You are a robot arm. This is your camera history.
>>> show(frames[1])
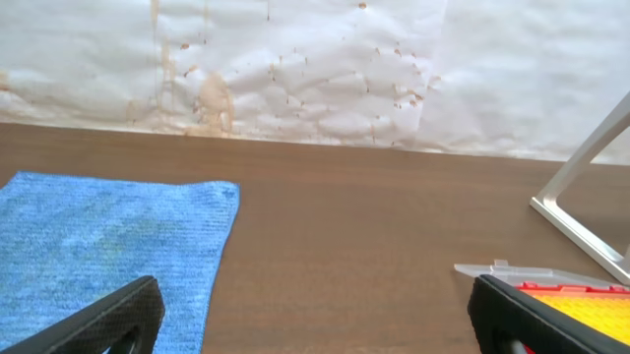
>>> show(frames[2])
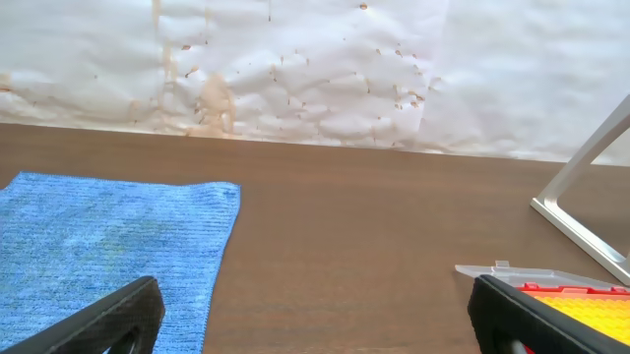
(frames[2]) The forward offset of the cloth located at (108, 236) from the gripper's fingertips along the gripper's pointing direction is 198 millimetres.
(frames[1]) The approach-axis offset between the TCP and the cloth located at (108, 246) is 182 millimetres.
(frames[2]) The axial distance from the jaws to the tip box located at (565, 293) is 123 millimetres.
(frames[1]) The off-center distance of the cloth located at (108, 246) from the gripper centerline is 222 millimetres to the left.
